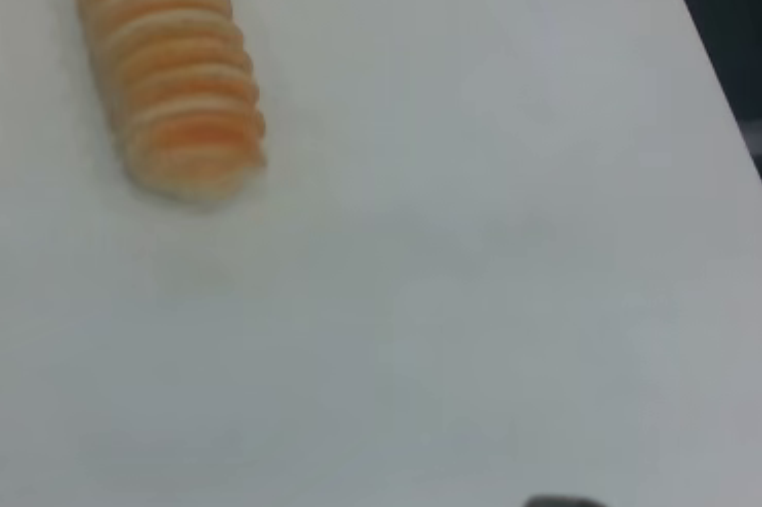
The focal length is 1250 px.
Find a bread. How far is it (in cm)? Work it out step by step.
Position in the image: (165, 56)
Opposite edges: (93, 78), (240, 32)
Size in pixels = sqrt((240 - 93)^2 + (78 - 32)^2) = 154 px
Physical size ≈ 6.4 cm
Distance = focal length * physical size / size in pixels = 1250 * 6.4 / 154 = 51.9 cm
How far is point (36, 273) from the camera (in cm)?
49.3
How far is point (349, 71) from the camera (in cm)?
55.3
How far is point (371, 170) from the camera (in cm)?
52.6
